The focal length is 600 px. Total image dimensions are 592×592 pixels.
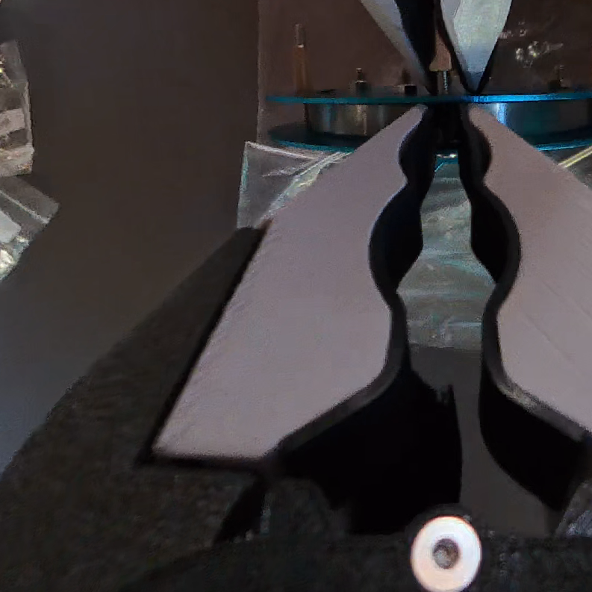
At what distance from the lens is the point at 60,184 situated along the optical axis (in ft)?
1.055

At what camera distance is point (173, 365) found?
82 mm

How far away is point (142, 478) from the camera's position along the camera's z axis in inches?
2.85

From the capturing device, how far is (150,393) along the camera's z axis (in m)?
0.080

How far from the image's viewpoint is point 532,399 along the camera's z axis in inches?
2.69

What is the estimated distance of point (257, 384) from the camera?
78 mm

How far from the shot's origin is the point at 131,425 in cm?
7.7

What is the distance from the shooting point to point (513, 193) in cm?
9.6

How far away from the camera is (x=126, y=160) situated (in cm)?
30.6
